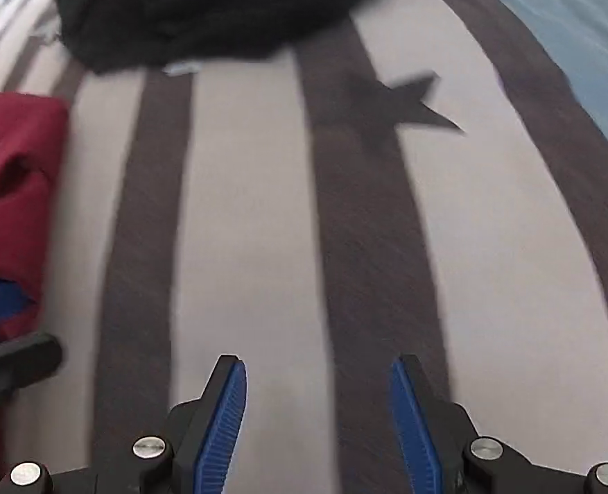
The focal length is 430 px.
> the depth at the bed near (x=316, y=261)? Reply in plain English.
The range from the camera to the bed near (x=316, y=261) is 7 inches.
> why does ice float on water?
ice floats because it's less dense than liquid water.
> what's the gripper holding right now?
nothing, it's empty
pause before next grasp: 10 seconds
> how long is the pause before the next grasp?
the pause before the next grasp is 10 seconds.
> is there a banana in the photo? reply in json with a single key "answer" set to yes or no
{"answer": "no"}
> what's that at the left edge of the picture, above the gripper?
a dark red piece of fabric
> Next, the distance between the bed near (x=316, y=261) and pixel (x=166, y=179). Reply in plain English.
The distance of the bed near (x=316, y=261) from pixel (x=166, y=179) is about 4 inches.
